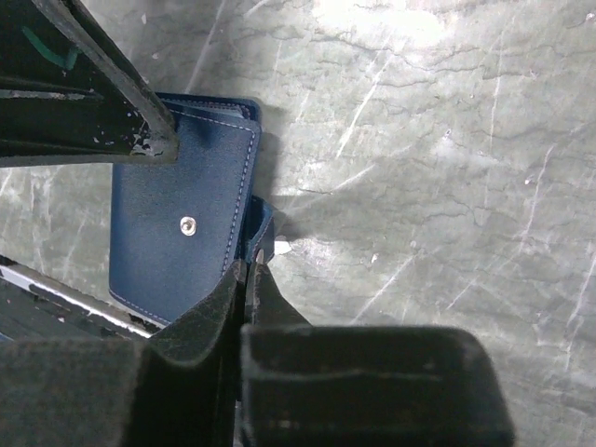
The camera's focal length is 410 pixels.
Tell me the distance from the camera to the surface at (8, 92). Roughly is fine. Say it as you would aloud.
twelve centimetres

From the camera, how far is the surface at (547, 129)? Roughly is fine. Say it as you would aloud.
fourteen centimetres

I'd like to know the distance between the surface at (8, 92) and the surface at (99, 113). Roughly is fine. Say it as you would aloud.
three centimetres

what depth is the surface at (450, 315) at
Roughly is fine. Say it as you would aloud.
seventeen centimetres

